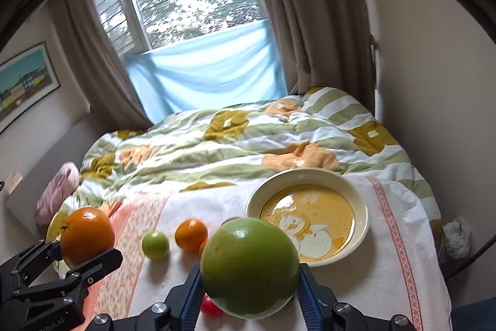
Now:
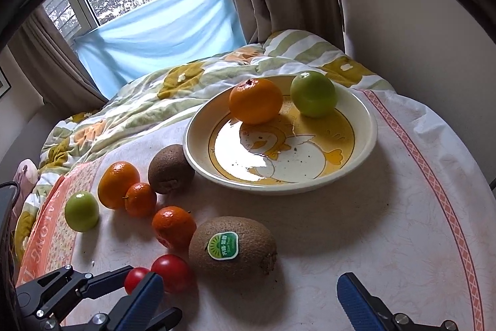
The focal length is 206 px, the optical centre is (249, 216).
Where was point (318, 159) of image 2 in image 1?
[327, 243]
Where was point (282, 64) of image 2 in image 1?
[318, 127]
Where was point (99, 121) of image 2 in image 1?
[145, 145]
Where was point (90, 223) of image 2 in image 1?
[162, 256]
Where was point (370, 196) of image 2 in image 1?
[355, 270]
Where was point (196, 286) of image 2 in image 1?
hidden
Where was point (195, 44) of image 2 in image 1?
[241, 85]
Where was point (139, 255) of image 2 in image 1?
hidden
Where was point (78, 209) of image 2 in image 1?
[155, 245]
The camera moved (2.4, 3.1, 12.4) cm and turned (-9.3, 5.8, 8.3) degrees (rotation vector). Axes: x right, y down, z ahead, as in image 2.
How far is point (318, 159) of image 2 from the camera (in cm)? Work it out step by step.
In image 1: (327, 243)
Lens distortion: too large to triangulate
Estimated depth ≈ 18.1 cm
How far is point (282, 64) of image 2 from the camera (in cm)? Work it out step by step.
In image 1: (318, 127)
Lens distortion: too large to triangulate
Estimated depth ≈ 59.9 cm
